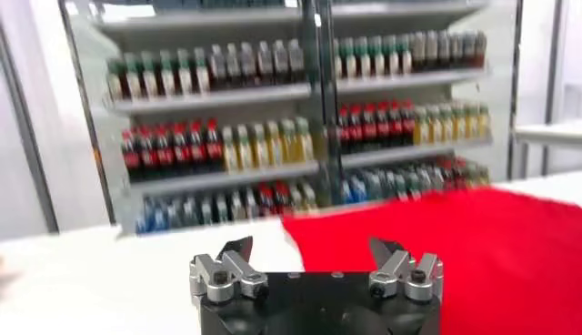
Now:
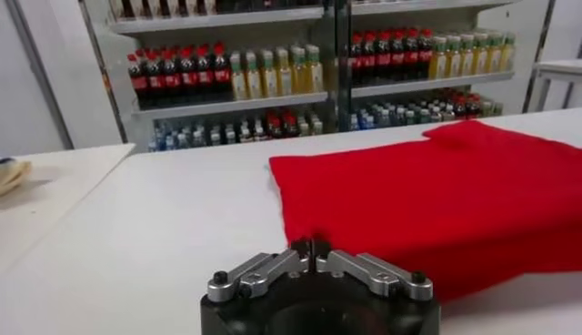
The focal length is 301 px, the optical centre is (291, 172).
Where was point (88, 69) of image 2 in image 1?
[81, 146]
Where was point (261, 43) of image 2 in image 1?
[252, 117]
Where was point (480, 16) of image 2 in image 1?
[453, 89]
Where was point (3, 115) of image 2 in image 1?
out of view
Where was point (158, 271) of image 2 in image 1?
out of view
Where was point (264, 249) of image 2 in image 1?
out of view
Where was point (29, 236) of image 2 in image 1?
out of view
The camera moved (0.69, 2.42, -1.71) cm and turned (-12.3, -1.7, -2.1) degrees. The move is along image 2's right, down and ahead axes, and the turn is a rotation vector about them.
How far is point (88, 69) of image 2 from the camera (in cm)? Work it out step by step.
In image 1: (81, 146)
Lens distortion: small
With the camera's turn undone = (81, 146) rotated by (12.3, 1.7, 2.1) degrees = (87, 72)
Disparity in y = 72 − 69 = 3 px, too small to triangulate
Depth ≈ 178.2 cm
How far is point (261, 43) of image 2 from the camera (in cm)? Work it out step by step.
In image 1: (252, 117)
Lens distortion: small
With the camera's turn undone = (252, 117) rotated by (12.3, 1.7, 2.1) degrees = (262, 45)
Disparity in y = 45 − 43 = 2 px, too small to triangulate
Depth ≈ 159.6 cm
